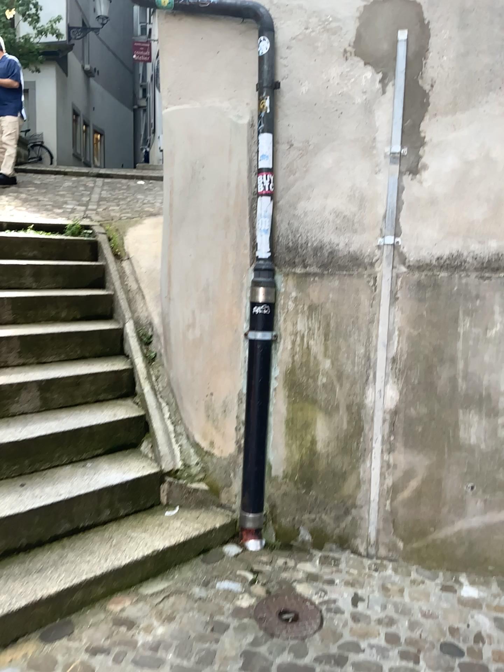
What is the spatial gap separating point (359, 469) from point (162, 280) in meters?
1.34

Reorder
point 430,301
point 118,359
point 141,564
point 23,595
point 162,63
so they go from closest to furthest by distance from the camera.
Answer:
point 23,595
point 141,564
point 430,301
point 162,63
point 118,359

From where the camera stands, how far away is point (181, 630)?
1986mm

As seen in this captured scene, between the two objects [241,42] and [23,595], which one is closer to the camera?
[23,595]

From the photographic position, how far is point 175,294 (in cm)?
284

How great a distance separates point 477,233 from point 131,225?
3047mm

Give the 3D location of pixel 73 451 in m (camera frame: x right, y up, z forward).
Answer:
(-0.86, -0.60, 2.72)

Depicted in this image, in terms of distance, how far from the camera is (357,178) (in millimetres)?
2570

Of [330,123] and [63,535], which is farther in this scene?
[330,123]

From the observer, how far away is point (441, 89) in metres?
2.45

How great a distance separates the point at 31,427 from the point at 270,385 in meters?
1.16

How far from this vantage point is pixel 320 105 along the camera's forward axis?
2586 millimetres

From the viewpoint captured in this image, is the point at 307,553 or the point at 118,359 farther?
the point at 118,359

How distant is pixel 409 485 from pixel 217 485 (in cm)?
90

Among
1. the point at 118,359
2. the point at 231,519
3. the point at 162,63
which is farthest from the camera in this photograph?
the point at 118,359

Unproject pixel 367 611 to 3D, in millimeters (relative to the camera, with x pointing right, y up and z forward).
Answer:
(440, -1069, 2115)

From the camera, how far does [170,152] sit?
2822 mm

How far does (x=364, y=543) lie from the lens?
8.25 feet

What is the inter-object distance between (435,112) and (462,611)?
2051 mm

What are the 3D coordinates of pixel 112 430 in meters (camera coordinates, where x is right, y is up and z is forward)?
(-0.71, -0.53, 2.88)

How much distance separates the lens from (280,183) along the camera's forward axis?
266 cm

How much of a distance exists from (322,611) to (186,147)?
2.16 m

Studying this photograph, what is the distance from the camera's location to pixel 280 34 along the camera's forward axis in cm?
260
